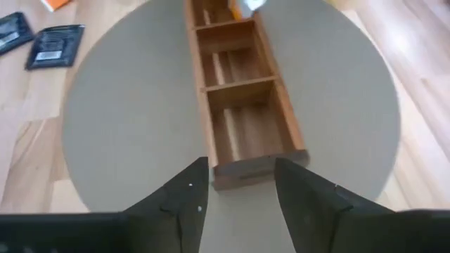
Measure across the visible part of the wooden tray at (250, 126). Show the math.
Real size ≈ 7.7 cm
Opposite edges: (198, 96), (282, 80)
Apparent size = √((282 − 198)² + (96 − 80)²) = 86 px
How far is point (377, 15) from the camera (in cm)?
30.1
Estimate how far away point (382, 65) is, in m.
0.265
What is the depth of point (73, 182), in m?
0.230
